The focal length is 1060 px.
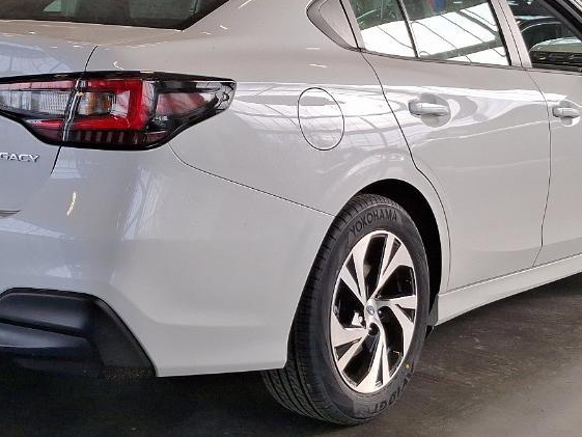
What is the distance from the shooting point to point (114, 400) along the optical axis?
320cm

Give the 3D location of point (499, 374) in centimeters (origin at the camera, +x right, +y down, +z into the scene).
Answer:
(69, 51, 361)

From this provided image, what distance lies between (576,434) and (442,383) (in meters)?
0.52

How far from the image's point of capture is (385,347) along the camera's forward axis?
3.08m

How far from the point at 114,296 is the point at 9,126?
18.4 inches

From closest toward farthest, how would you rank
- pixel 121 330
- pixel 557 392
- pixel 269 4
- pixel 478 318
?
pixel 121 330
pixel 269 4
pixel 557 392
pixel 478 318

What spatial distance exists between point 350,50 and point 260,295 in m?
0.78

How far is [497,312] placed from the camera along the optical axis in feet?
14.4

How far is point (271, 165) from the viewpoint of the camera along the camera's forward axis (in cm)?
258

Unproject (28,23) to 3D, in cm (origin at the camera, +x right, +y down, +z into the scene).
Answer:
(-69, -51, 274)

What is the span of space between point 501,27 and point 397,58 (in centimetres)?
71

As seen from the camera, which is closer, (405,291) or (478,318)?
(405,291)

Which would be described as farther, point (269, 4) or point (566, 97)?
point (566, 97)

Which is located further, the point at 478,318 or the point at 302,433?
the point at 478,318

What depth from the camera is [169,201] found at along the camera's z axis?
2.39 m

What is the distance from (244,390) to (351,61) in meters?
1.09

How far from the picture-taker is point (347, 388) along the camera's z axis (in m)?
2.95

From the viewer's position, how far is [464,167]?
3264 mm

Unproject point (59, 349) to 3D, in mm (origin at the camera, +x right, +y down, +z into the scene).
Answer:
(-524, 296, 2411)

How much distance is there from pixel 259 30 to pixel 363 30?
0.43m

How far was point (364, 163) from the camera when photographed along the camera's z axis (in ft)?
9.32

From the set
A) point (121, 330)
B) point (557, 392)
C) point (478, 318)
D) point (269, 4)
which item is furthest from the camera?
point (478, 318)

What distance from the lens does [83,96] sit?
236cm
